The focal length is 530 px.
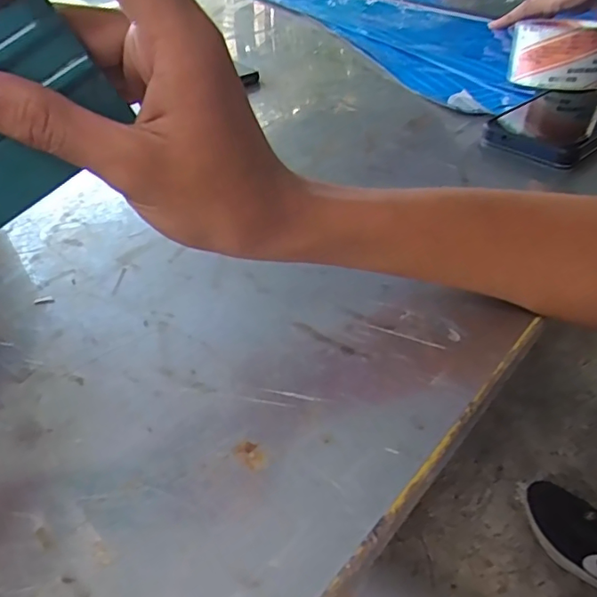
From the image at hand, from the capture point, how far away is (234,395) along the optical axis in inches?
9.25

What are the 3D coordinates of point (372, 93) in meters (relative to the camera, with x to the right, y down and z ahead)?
(0.075, -0.208, 0.532)

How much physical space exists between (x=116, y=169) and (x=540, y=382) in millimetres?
1105

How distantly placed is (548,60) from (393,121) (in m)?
0.171

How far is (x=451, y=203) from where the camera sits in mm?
238

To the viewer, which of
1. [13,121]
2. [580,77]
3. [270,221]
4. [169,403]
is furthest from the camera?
[580,77]

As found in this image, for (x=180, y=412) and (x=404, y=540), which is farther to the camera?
(x=404, y=540)

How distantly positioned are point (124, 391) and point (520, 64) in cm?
49.8

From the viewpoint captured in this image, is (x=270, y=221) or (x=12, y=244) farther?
(x=12, y=244)

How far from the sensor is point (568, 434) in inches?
41.67

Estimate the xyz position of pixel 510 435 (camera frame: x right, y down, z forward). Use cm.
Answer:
(41.9, 27.1, 102.8)

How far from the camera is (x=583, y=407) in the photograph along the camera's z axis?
1123 millimetres

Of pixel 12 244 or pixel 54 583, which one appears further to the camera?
pixel 12 244

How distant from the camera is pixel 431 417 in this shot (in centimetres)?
22.2

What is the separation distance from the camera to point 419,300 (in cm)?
27.9

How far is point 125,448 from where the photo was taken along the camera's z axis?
0.709 ft

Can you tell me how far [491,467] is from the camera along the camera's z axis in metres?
1.003

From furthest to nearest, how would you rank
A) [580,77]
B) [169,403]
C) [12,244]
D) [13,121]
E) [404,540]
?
[404,540] → [580,77] → [12,244] → [169,403] → [13,121]

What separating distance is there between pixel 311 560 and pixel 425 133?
377 mm

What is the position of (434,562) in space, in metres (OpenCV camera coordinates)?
(0.230, 0.446, 0.884)

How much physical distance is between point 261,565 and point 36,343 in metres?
0.161

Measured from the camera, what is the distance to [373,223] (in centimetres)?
22.6
